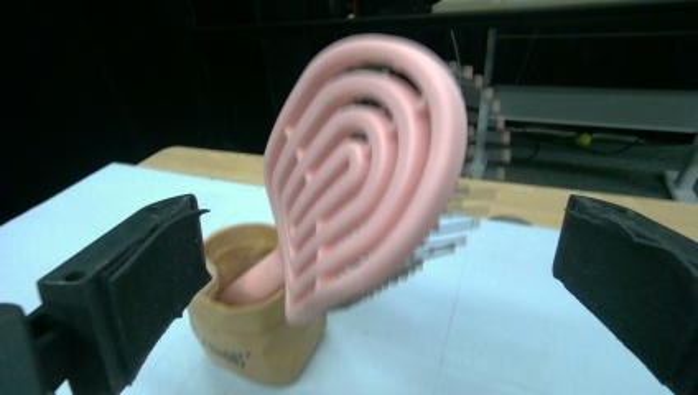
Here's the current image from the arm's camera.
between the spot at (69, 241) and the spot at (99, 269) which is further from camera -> The spot at (69, 241) is further away.
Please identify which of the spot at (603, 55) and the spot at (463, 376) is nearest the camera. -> The spot at (463, 376), it seems.
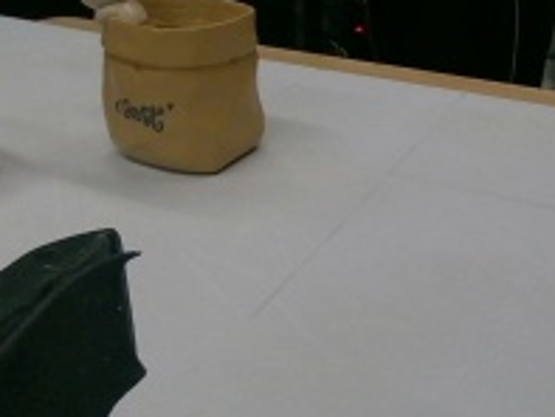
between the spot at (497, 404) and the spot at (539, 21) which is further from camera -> The spot at (539, 21) is further away.
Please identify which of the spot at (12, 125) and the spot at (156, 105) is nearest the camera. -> The spot at (156, 105), it seems.
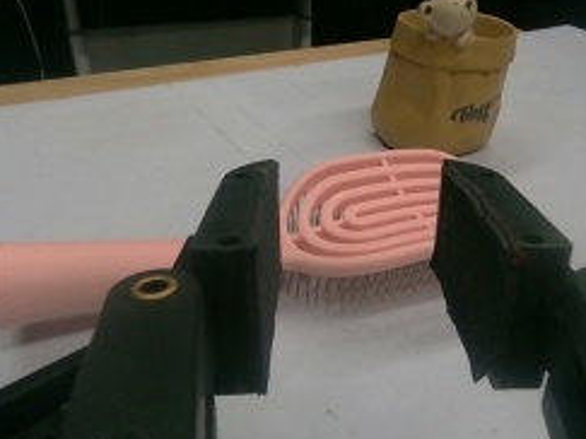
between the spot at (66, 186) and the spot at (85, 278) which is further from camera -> The spot at (66, 186) is further away.
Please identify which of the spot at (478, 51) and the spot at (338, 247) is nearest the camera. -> The spot at (338, 247), it seems.
